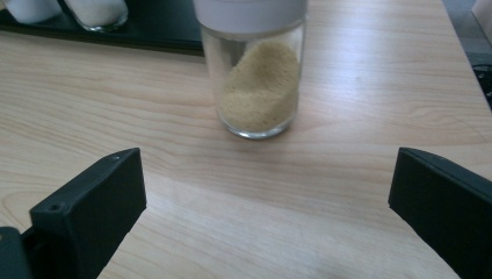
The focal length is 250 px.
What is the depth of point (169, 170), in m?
0.171
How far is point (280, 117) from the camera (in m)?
0.168
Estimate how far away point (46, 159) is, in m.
0.186
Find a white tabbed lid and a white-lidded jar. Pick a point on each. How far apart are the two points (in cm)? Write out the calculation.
White tabbed lid: pixel (236, 16), depth ≈ 11.4 cm
White-lidded jar: pixel (252, 28), depth ≈ 11.8 cm
Gap across the image ≈ 0.8 cm
Depth gap = 11.8 − 11.4 = 0.4 cm
Total distance = √(gap across the image² + depth gap²) = √(0.8² + 0.4²) = 0.9 cm
